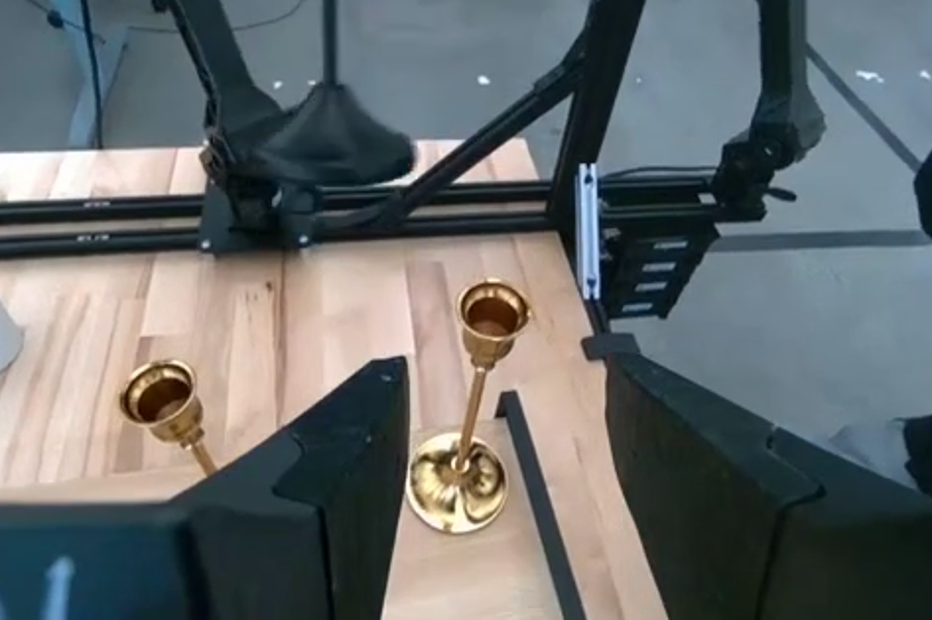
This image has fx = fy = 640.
Q1. How long is a straight line from the fingertips to the gold holder at (466,473)?
a: 336 millimeters
b: 210 millimeters
c: 82 millimeters
d: 131 millimeters
A1. a

